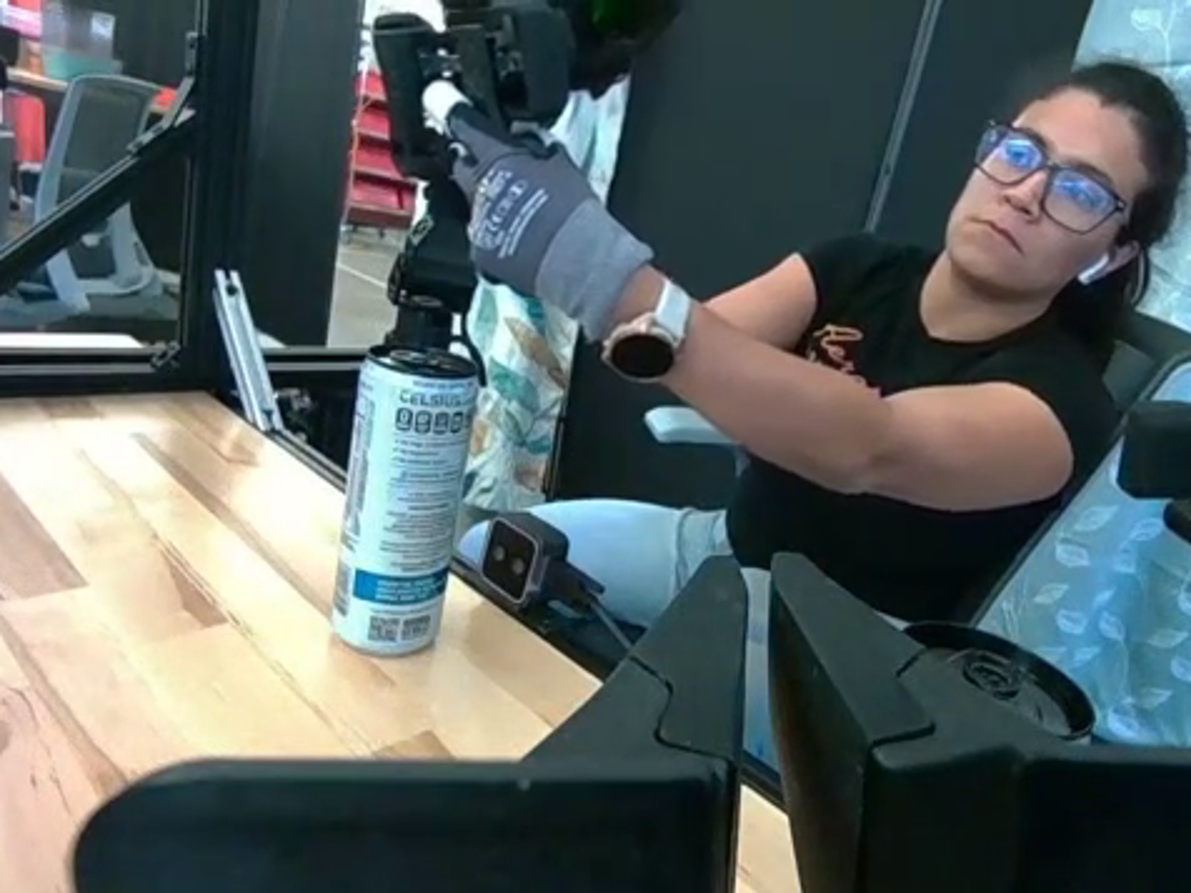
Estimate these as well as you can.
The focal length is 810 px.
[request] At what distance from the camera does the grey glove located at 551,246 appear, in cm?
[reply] 41.4 cm, roughly.
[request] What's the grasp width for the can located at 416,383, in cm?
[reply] Roughly 5.7 cm.
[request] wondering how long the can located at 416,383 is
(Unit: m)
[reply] Maybe 0.160 m.
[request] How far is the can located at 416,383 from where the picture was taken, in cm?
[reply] Approximately 39.2 cm.
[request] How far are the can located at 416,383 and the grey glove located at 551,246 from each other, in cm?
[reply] It's about 9.8 cm.
